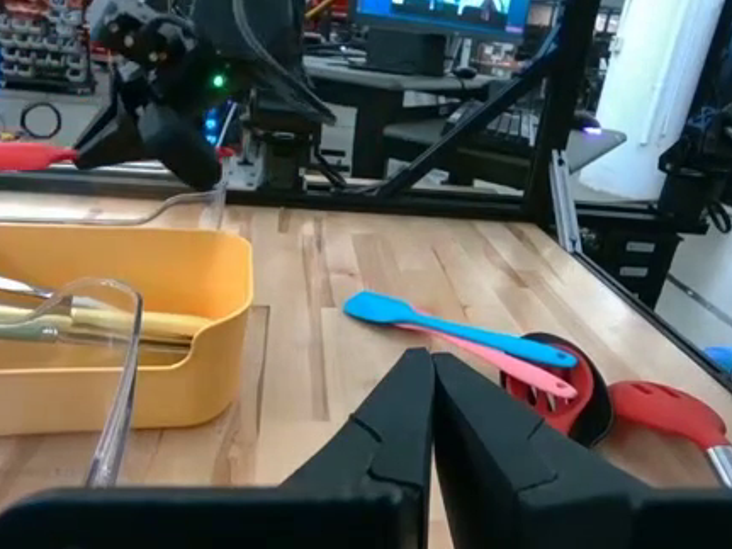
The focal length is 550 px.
Question: Point (620,84) is how far from the camera, in centimeters?
Answer: 329 cm

Question: Point (590,330) is how far from the camera, in centimeters?
Answer: 50 cm

Question: Point (313,371) is how far from the camera, in centimeters?
Answer: 41 cm

Question: Point (454,254) is how far from the camera, in centimeters?
Answer: 62 cm

Question: Point (512,101) is how far from the camera, in centimeters?
Answer: 73 cm

Question: Point (398,379) is how far from the camera, in centimeters?
Answer: 9 cm

Question: quick q: point (549,322) under 20 cm from the cam? Write 1 for yes and 0 for no.
Answer: 0

